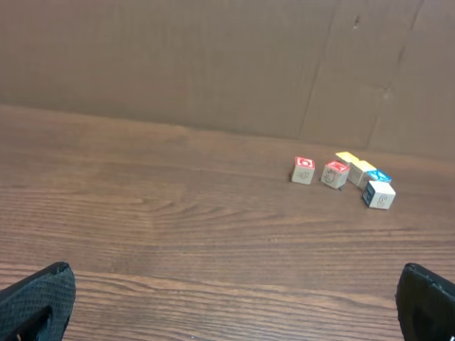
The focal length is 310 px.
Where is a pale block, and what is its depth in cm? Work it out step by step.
Pixel: (378, 193)
Edge pixels: (377, 208), (380, 182)
Size in pixels = √((380 - 377)² + (208 - 182)²) = 26 px
Real size ≈ 3.9 cm
Depth = focal length · real size / size in pixels = 310 · 3.9 / 26 = 46.5 cm
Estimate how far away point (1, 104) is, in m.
0.585
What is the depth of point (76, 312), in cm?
8.8
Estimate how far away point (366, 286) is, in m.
0.319
